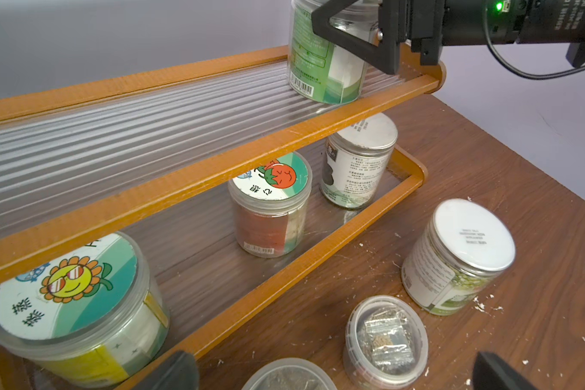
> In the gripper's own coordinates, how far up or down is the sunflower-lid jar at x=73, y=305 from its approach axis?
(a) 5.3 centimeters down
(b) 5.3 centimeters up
a
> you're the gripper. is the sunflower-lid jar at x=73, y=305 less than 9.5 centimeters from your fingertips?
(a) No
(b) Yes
a
